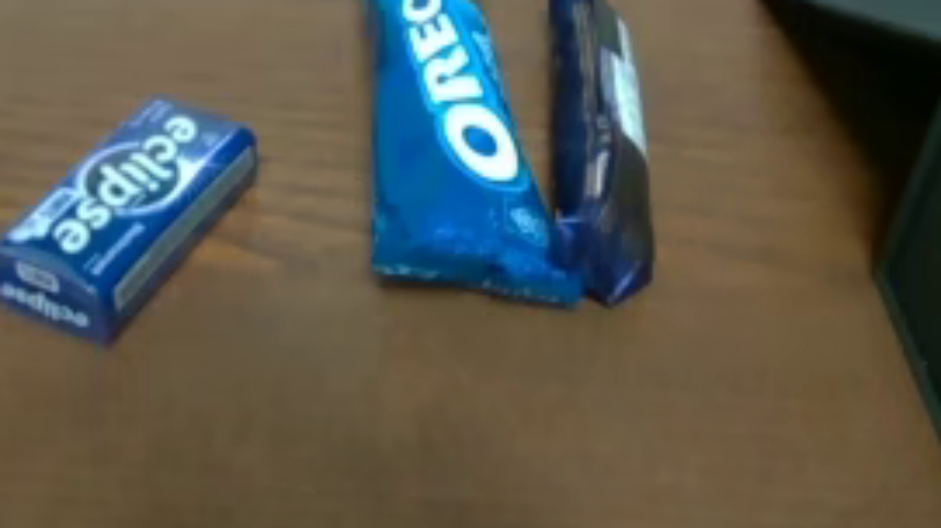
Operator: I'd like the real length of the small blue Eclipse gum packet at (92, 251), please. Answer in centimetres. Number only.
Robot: 7.5
